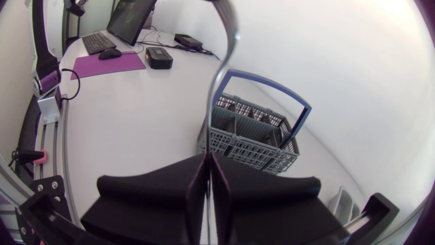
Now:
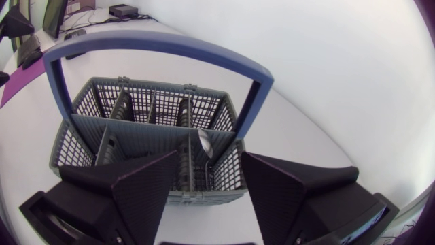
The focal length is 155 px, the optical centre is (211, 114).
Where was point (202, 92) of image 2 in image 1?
[274, 114]
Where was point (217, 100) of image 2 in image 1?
[280, 119]
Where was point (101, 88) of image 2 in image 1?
[219, 98]
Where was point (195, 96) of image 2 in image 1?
[270, 115]
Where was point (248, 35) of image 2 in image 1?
[290, 84]
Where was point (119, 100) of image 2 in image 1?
[234, 107]
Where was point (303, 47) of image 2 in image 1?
[326, 96]
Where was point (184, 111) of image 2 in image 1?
[266, 121]
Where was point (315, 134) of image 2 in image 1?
[330, 159]
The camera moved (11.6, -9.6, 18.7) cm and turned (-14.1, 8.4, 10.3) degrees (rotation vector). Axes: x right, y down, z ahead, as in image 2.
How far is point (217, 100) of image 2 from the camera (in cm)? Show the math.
Match in image 1: (280, 119)
Lens distortion: too large to triangulate
Depth ≈ 23.7 cm
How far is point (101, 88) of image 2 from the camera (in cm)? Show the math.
Match in image 1: (219, 98)
Lens distortion: too large to triangulate
Depth ≈ 19.3 cm
